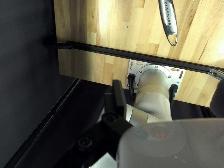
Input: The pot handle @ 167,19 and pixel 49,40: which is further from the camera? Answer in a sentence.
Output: Pixel 49,40 is further away.
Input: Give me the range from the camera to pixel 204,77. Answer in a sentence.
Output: Pixel 204,77 sits about 56 centimeters away.
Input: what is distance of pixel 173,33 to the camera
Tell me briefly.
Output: Maybe 35 centimeters.
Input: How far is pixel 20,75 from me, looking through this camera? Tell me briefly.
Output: 57 centimeters or so.
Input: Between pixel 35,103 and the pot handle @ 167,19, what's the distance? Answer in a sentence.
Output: It comes to 62 centimeters.
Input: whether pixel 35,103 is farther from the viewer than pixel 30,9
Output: yes
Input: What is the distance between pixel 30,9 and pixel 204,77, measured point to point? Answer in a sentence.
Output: They're about 62 centimeters apart.
